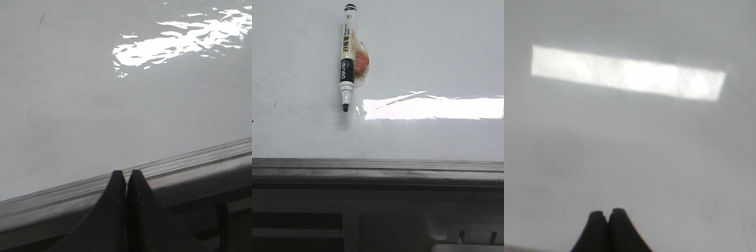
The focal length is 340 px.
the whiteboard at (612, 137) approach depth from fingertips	8.0 cm
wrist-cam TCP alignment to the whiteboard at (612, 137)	0.3 cm right, then 0.8 cm up
